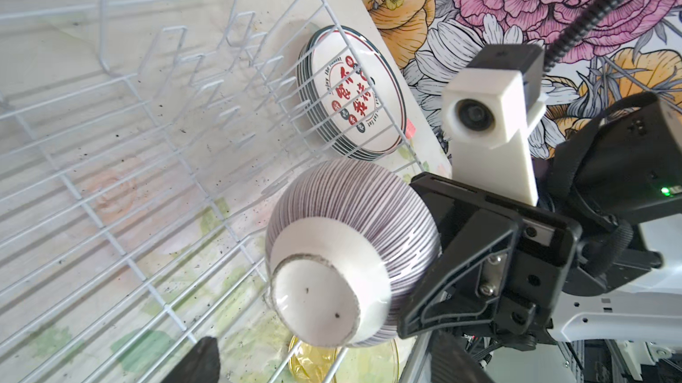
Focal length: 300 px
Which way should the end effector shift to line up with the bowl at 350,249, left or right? Right, no doubt.
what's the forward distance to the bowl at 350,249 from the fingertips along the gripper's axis Something like 44 millimetres.
